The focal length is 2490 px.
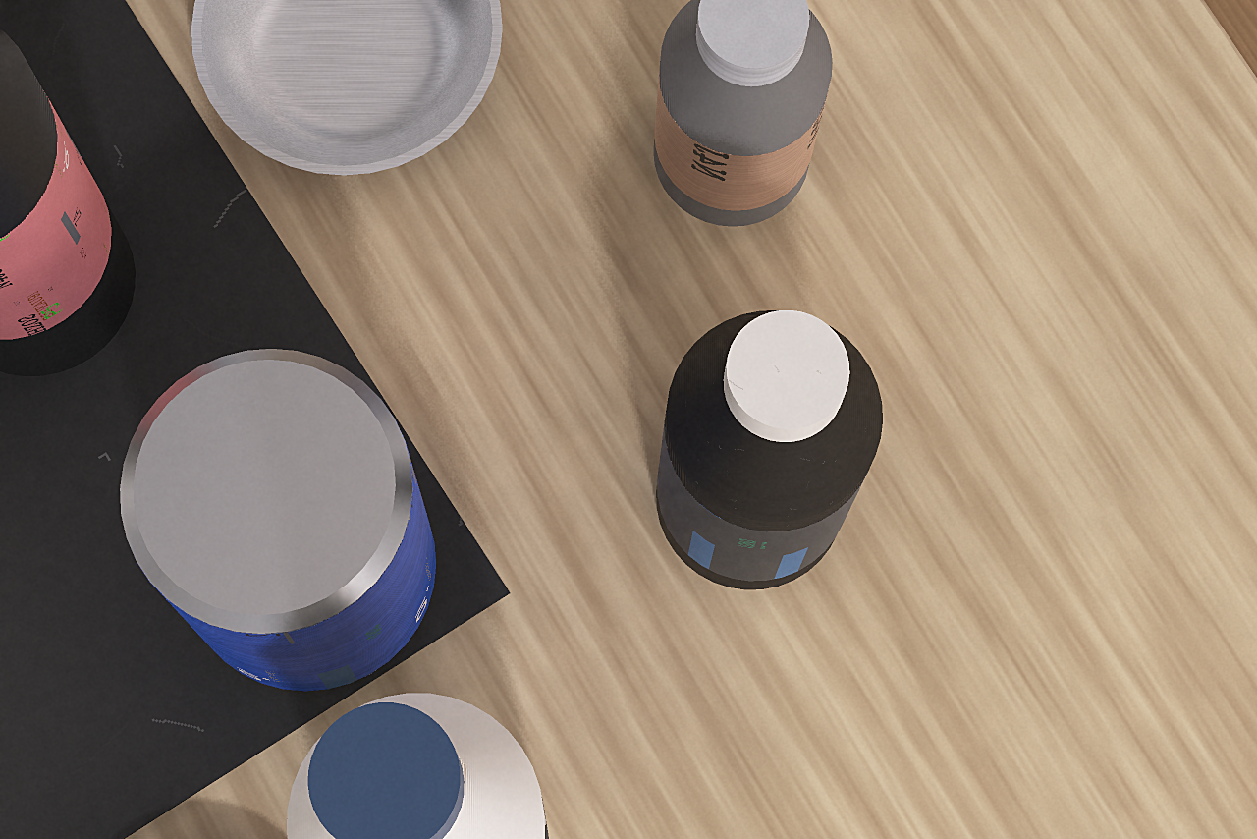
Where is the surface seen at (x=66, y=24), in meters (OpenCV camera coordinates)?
(-0.175, -0.123, 0.774)

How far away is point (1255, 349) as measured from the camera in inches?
29.74

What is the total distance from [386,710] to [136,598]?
0.26m

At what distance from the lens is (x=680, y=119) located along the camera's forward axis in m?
0.70

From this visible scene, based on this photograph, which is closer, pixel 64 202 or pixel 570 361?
pixel 64 202

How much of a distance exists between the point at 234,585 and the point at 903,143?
269 mm

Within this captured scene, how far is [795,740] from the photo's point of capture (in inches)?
28.49

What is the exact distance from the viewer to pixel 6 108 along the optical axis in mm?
606

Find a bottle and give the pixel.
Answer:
[739, 106]

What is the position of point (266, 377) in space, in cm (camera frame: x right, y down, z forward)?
(-9.2, -1.1, 63.3)

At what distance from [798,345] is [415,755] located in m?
0.16

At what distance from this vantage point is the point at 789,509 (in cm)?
63.5

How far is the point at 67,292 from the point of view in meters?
0.69

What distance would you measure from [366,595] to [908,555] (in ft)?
0.61

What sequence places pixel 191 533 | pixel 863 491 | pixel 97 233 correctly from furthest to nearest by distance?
pixel 863 491 > pixel 97 233 > pixel 191 533

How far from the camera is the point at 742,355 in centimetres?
60.3

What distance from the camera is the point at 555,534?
2.420ft

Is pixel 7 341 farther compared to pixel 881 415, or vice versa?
pixel 7 341
